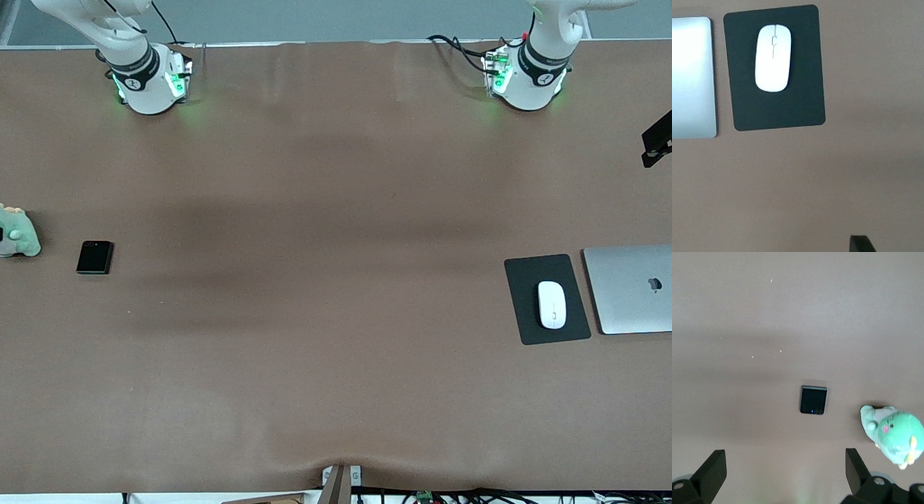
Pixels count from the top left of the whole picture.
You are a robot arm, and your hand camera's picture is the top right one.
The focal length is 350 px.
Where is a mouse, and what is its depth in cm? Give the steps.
Pixel: (774, 57)
Endpoints: (770, 92), (775, 25)
Size in pixels = sqrt((775 - 770)^2 + (92 - 25)^2) = 67 px
Actual size: about 11.4 cm
Depth = focal length * actual size / size in pixels = 350 * 11.4 / 67 = 59.6 cm
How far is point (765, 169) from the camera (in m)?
0.644
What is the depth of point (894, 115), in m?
0.618
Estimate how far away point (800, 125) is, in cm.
62.8
